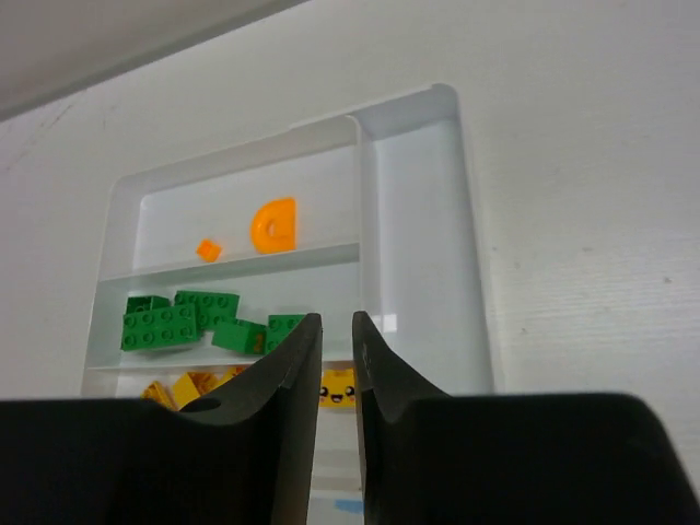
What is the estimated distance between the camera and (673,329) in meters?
0.247

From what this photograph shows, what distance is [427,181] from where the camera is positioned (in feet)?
1.067

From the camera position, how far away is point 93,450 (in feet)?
0.103

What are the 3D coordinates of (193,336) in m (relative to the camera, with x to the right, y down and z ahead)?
(-0.129, 0.057, 0.349)

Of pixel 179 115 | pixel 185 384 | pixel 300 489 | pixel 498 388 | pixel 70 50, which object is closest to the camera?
pixel 300 489

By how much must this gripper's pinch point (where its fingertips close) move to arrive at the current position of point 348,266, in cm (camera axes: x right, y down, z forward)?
(0.2, -1.9, 18.2)

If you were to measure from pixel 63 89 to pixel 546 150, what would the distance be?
60.8 centimetres

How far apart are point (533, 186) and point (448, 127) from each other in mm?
78

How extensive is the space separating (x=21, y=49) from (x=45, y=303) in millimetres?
310

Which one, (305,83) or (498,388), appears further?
(305,83)

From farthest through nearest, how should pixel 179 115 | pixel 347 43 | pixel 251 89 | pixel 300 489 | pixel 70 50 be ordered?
pixel 70 50 → pixel 179 115 → pixel 251 89 → pixel 347 43 → pixel 300 489

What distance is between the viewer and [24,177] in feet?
1.781

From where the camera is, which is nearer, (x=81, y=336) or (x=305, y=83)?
(x=305, y=83)

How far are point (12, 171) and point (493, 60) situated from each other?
1.967 ft

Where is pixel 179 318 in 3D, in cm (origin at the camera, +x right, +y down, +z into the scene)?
(-14.1, 4.4, 35.4)

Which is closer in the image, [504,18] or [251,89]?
[504,18]

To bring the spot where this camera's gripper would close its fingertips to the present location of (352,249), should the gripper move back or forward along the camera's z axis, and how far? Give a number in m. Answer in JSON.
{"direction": "forward", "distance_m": 0.161}

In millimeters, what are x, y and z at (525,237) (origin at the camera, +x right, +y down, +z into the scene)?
(117, -19, 291)

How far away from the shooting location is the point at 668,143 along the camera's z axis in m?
0.272

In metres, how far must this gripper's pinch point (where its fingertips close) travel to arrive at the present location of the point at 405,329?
0.162

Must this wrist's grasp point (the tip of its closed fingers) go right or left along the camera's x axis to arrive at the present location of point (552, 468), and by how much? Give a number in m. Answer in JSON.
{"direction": "right", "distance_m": 0.019}

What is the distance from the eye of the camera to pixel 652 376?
24.5 cm

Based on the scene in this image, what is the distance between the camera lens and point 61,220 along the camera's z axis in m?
0.491

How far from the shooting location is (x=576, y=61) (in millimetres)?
308

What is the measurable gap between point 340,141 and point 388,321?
0.498 feet

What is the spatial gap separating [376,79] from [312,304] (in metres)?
0.200

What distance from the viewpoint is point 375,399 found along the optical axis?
0.077 metres
